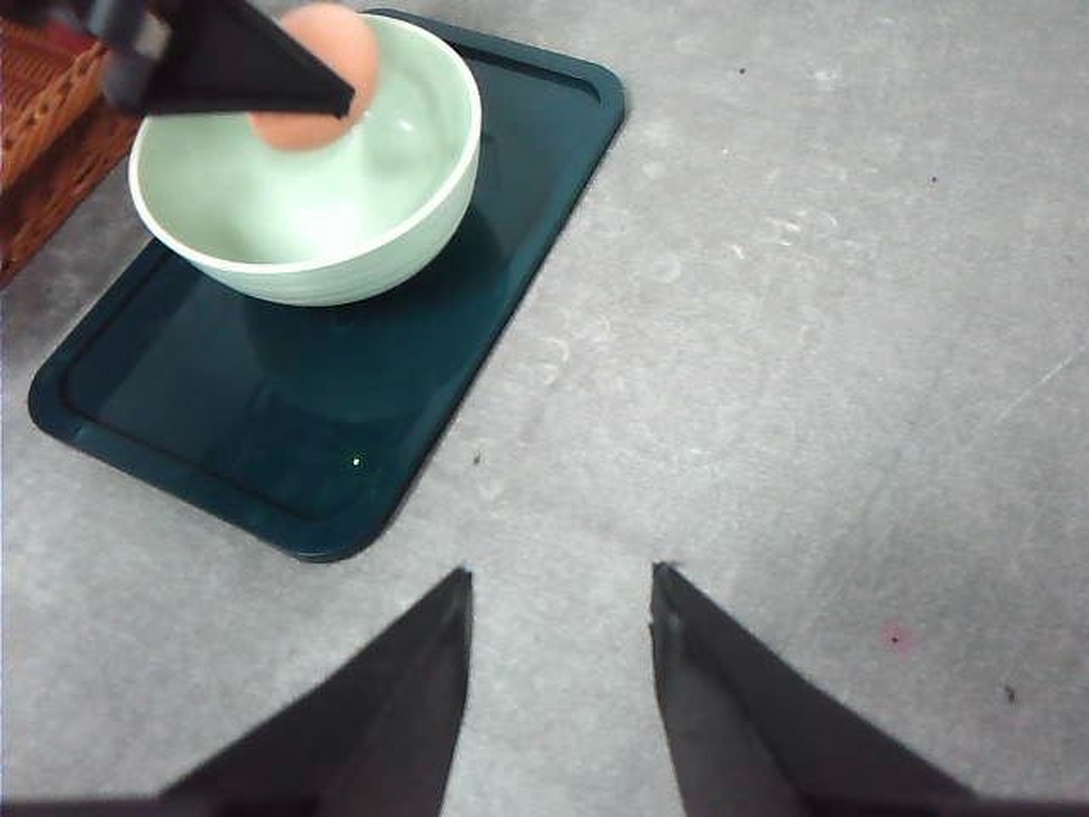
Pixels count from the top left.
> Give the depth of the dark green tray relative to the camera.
299 mm.
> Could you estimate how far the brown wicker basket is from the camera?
330 mm.
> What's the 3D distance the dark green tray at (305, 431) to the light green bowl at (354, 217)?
104 mm.
